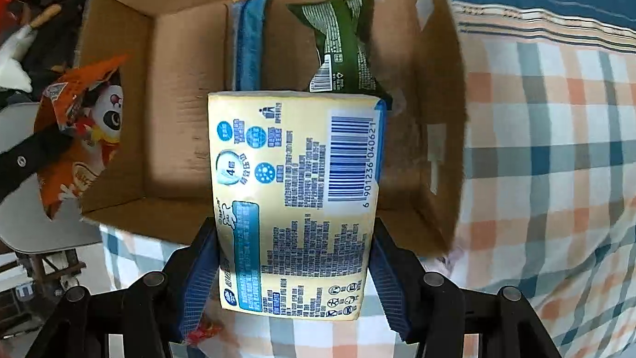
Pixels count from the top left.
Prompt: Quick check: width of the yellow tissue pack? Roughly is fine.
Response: Around 6 cm, I'd say.

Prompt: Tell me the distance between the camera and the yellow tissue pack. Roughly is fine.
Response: Estimated at 9 cm.

